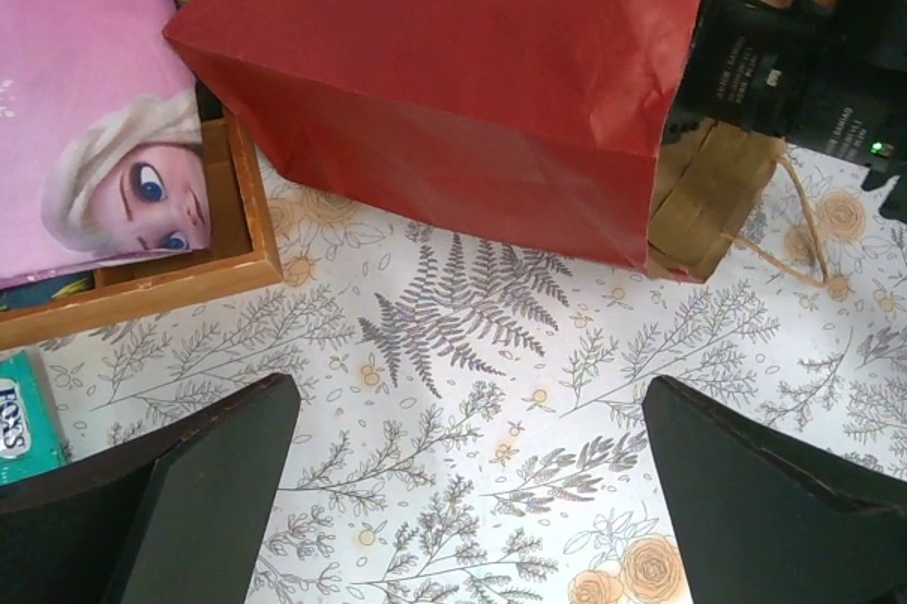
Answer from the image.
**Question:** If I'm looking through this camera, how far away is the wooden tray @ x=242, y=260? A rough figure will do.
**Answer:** 13 inches

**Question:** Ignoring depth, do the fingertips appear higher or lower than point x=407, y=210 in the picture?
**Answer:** lower

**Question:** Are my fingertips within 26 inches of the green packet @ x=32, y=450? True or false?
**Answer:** true

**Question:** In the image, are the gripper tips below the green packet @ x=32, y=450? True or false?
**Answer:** false

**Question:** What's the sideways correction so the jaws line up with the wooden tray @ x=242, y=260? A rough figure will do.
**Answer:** 5 inches to the left

